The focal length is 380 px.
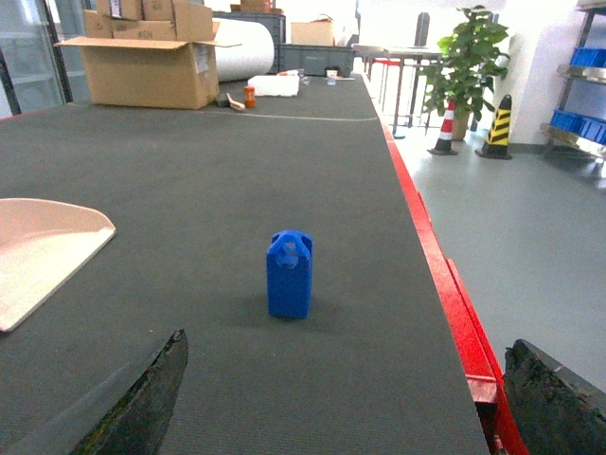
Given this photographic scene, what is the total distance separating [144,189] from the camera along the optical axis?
2.560ft

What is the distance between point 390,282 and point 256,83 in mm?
1780

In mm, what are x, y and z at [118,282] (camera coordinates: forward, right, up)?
(487, -247, -58)

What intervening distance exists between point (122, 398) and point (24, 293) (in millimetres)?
497

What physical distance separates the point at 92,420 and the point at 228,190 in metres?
0.750

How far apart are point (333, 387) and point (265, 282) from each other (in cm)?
18.2

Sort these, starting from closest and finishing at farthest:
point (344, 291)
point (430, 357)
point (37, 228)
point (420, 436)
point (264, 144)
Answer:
point (420, 436) → point (430, 357) → point (344, 291) → point (37, 228) → point (264, 144)

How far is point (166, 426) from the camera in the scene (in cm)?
8.6

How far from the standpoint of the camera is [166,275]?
0.505 metres

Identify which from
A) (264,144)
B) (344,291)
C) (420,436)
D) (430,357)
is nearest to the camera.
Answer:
(420,436)

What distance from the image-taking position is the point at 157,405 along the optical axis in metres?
0.083

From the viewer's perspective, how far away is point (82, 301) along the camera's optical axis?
45.0 centimetres

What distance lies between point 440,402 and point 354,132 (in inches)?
42.38

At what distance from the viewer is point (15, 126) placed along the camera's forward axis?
1.208 m

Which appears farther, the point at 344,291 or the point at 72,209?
the point at 72,209

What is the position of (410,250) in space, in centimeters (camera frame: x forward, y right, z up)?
(58.5, 15.4, -2.0)

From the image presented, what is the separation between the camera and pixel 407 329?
0.422 metres

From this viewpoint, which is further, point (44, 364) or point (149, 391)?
point (44, 364)

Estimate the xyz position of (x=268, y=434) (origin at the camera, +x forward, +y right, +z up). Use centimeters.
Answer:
(30.7, -3.4, -16.0)

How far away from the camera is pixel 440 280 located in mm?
523

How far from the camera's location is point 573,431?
0.074 meters

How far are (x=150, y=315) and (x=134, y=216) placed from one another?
0.965 feet

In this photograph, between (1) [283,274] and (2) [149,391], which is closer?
(2) [149,391]
